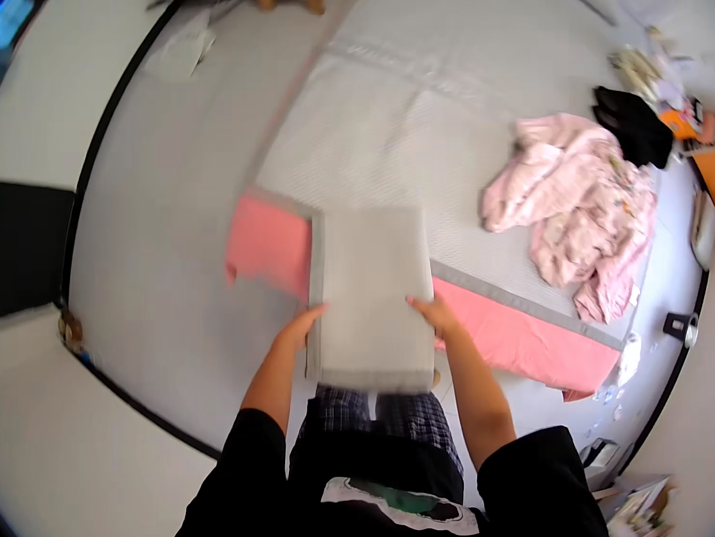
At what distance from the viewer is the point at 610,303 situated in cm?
72.2

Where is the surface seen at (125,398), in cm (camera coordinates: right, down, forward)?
(-134.7, 75.9, 116.6)

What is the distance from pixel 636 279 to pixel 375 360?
105.6cm

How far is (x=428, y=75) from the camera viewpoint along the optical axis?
0.710m

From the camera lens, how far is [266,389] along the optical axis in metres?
0.435

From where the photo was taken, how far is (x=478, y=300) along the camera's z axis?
751 millimetres

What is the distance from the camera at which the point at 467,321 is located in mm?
764

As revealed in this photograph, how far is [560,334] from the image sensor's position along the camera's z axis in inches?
30.25

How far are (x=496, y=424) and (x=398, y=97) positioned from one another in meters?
0.779

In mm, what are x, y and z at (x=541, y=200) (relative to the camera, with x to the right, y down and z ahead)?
(510, -187, 682)

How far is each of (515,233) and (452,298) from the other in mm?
266

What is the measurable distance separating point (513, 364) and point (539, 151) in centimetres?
65.1

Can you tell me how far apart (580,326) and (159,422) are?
77.62 inches

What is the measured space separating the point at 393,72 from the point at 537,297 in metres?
0.775

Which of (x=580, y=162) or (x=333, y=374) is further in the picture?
(x=580, y=162)

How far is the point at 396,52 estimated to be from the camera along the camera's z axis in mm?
670

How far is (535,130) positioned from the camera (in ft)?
2.170

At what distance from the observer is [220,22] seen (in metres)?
1.044

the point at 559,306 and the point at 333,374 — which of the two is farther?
the point at 559,306

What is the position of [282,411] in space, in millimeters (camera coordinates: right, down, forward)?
(-124, 233, 427)
